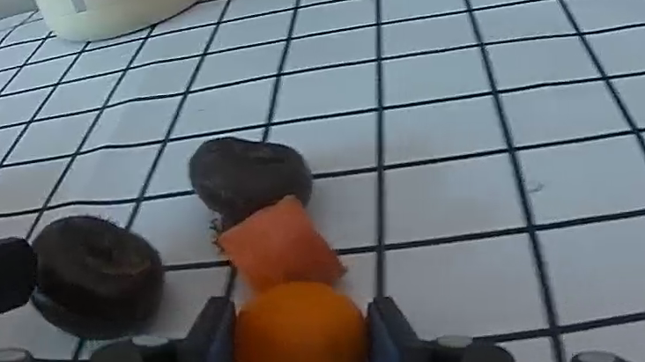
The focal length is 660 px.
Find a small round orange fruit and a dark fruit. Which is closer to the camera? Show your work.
Small round orange fruit: pixel (300, 335), depth ≈ 13.1 cm
Dark fruit: pixel (237, 176), depth ≈ 20.4 cm
Comparison: 13.1 < 20.4
Answer: small round orange fruit
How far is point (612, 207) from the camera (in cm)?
18.9
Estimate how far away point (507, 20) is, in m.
0.303
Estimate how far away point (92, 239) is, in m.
0.189
